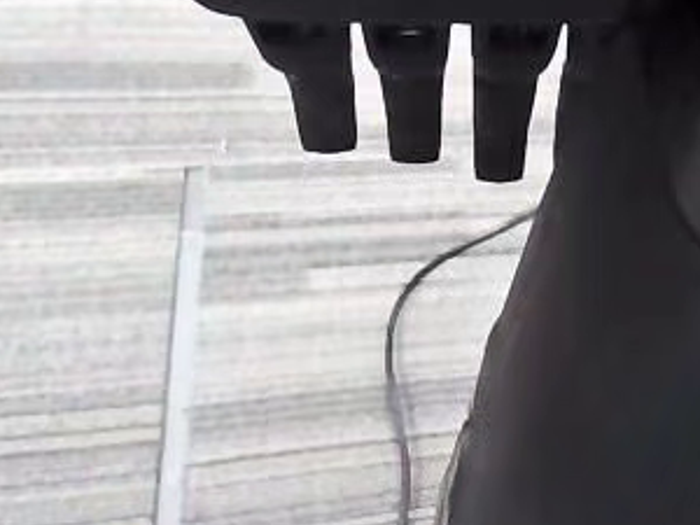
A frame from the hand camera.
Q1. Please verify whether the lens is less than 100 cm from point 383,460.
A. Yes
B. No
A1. A.

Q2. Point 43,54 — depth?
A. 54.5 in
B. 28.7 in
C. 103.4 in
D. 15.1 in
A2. B.

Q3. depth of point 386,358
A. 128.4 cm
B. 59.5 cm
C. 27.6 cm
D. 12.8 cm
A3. B.

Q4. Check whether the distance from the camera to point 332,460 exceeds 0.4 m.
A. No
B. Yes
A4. B.

